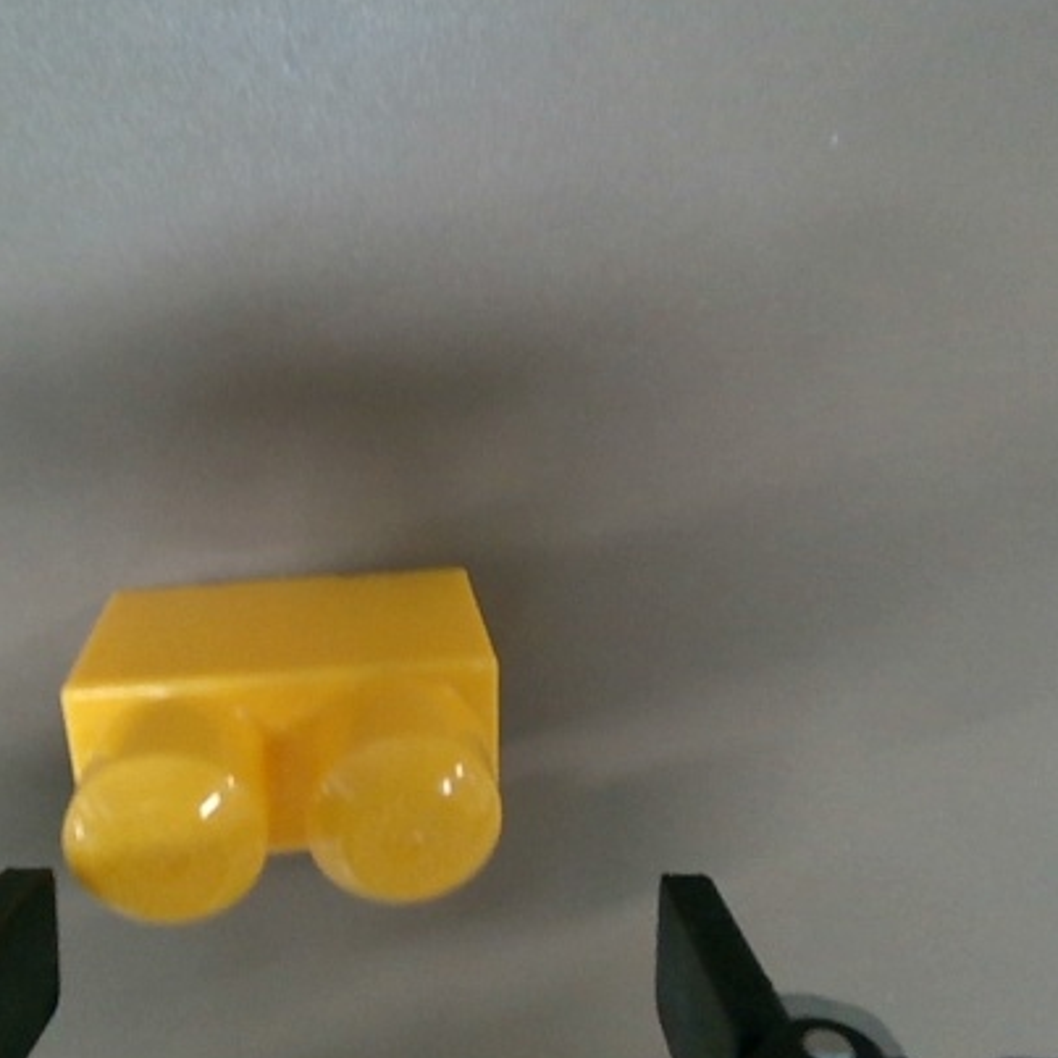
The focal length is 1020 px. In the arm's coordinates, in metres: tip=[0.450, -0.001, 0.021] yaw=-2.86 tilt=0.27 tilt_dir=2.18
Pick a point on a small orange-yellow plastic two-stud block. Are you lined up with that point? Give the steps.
Small orange-yellow plastic two-stud block: pixel (250, 720)
Going straight down, the gripper lands at: (356, 789)
Offset right in the picture ≈ -0.014 m
Offset up in the picture ≈ 0.037 m
Picture right, in the arm's axes = (cos(yaw), sin(yaw)) = (cos(-2.86), sin(-2.86)) = (-0.961, -0.278)
Picture up, in the arm's axes = (-sin(yaw), cos(yaw)) = (0.278, -0.961)
Move = offset right × picture right + offset up × picture up = -0.014 × (-0.961, -0.278) + 0.037 × (0.278, -0.961) = (0.024, -0.032) m
New position = tip + move = (0.450, -0.001) + (0.024, -0.032) = (0.474, -0.033) m
Distance to move = √(0.024² + (-0.032)²) = 0.040 m
Lined up (within 0.02 m)? 0.040 ≥ 0.02, so no
